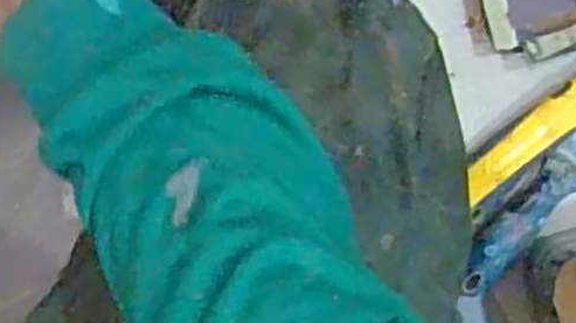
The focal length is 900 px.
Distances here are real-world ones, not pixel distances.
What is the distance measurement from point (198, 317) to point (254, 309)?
0.022 m

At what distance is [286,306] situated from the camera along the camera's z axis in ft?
1.056

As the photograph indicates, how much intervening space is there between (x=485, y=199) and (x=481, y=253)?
0.037m

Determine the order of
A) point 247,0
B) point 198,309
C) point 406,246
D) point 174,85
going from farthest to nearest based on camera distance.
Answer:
point 247,0 > point 406,246 > point 174,85 > point 198,309

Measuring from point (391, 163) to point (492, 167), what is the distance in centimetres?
17.5

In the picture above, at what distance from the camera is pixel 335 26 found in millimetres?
465

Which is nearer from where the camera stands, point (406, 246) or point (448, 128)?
point (406, 246)

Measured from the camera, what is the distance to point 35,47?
36.6 cm

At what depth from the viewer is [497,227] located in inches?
23.64

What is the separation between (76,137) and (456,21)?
0.334m

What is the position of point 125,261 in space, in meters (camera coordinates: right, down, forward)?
(-0.062, 0.039, 0.352)

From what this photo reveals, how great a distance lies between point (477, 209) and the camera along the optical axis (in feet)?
1.989

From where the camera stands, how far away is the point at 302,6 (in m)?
0.473

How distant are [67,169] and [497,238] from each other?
330mm

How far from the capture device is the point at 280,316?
319 mm

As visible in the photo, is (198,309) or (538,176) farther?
(538,176)

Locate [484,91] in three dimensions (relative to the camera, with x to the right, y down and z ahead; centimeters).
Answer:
(13.5, -4.8, 61.2)

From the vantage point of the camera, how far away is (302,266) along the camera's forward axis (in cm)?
33.7

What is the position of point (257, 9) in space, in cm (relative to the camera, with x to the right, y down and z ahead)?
(-1.6, -8.0, 47.7)

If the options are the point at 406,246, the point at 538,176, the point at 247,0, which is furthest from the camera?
the point at 538,176

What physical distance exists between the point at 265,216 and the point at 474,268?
0.291m

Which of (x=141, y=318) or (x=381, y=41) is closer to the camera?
(x=141, y=318)

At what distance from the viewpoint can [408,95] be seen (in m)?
0.483
